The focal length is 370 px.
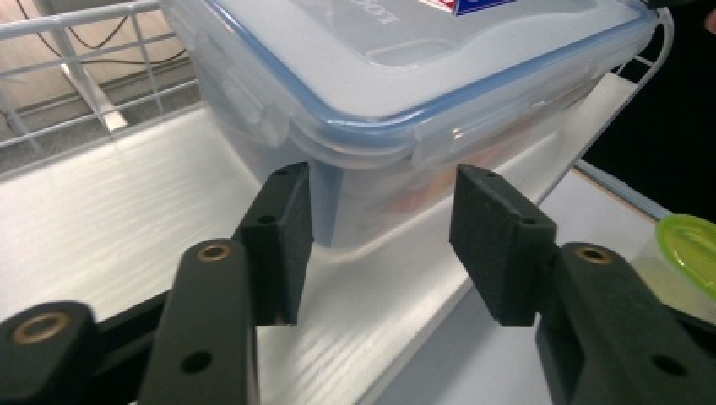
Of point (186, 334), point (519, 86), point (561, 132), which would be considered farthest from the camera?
point (561, 132)

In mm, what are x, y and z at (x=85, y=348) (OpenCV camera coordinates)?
(-41, 22, 55)

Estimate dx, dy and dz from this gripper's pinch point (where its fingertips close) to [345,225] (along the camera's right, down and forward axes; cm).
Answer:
(-1.4, 0.6, 1.4)

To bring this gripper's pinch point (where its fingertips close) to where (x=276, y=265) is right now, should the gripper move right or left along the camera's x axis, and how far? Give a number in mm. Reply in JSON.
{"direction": "left", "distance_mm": 27}

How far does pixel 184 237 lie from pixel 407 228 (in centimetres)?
8.9

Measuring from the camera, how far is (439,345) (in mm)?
331

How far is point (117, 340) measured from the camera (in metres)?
0.064

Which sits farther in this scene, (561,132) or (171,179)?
(561,132)

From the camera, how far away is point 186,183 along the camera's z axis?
15.9cm

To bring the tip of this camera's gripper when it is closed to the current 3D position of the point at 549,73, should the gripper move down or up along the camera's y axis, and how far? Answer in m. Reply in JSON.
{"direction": "up", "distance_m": 0.047}

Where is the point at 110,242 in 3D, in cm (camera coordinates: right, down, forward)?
(-9.3, 1.5, 13.7)

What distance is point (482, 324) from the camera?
0.350 metres

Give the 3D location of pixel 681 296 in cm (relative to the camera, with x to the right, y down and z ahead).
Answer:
(33.4, 9.7, 37.6)

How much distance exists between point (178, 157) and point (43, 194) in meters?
0.052

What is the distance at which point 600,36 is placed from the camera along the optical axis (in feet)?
0.522

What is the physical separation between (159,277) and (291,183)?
7.3cm

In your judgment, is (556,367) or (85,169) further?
(85,169)

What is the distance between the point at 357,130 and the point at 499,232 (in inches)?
1.60

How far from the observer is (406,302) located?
0.134m

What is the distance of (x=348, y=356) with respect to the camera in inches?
4.65

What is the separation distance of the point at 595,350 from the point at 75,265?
156 mm

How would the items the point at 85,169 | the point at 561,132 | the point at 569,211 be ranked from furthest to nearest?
the point at 569,211 → the point at 561,132 → the point at 85,169

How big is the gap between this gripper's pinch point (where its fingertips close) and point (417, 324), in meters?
0.046

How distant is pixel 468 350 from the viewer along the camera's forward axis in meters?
0.332

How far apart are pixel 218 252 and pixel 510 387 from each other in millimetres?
331

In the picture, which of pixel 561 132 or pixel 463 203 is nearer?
pixel 463 203

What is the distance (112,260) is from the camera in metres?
0.133
